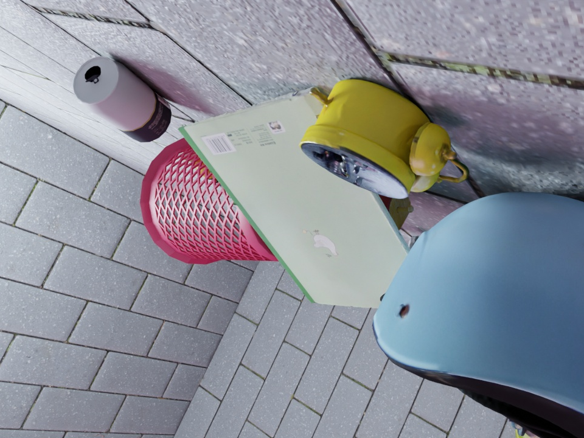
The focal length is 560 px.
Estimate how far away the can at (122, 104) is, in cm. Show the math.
Endpoints: (81, 65), (163, 134)
Physical size ≈ 12.7 cm
Size in the image = √((163 - 81)² + (134 - 65)²) = 107 px
Distance from the camera = focal length · physical size / size in the image = 560 · 12.7 / 107 = 66.5 cm
